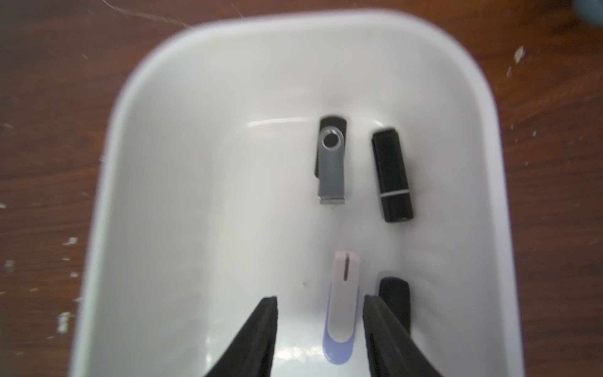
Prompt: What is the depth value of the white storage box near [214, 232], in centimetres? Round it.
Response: 15 centimetres

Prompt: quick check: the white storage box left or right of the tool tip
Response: Left

